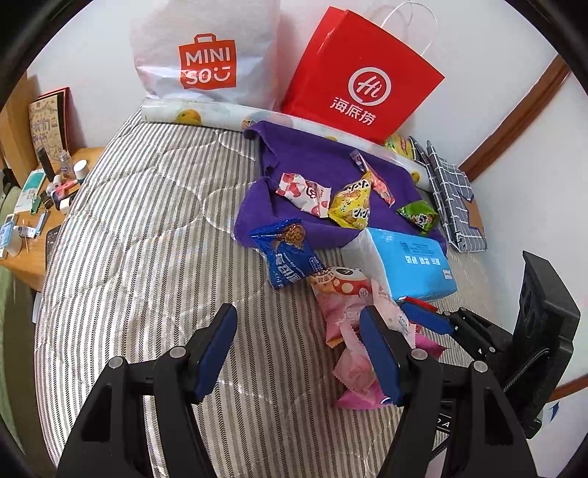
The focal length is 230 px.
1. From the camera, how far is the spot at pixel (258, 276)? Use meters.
The spot at pixel (258, 276) sits about 0.222 meters away.
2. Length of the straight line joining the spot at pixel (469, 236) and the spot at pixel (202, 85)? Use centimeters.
Estimated: 65.9 centimeters.
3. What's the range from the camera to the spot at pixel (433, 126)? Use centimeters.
It's roughly 51.4 centimeters from the lens.
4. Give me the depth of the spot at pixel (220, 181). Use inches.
I'd estimate 10.5 inches.
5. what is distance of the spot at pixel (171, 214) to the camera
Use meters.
About 0.216 meters.
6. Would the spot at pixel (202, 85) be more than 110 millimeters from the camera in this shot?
Yes.
